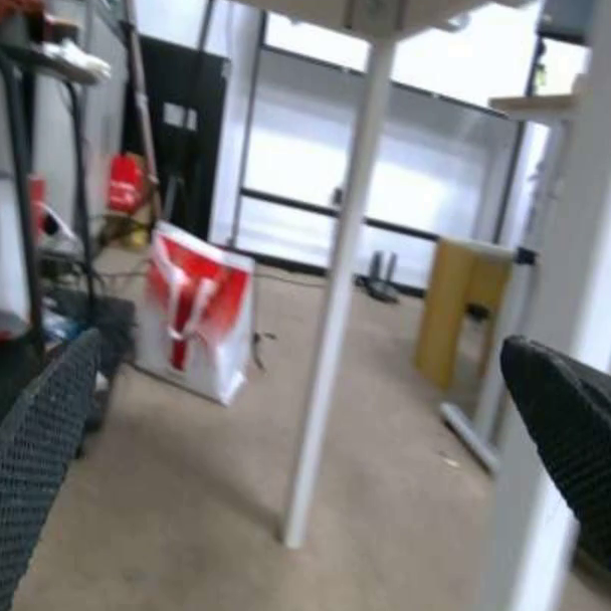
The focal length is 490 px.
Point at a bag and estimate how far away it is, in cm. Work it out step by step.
Pixel: (196, 306)
Edge pixels: (142, 303), (252, 324)
Span in pixels = sqrt((252 - 142)**2 + (324 - 303)**2) = 112 px
Actual span ~ 31.0 cm
Depth = focal length * actual span / span in pixels = 490 * 31.0 / 112 = 135.6 cm
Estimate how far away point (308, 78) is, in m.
2.90
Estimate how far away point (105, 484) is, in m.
0.96
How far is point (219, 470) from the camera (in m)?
1.09
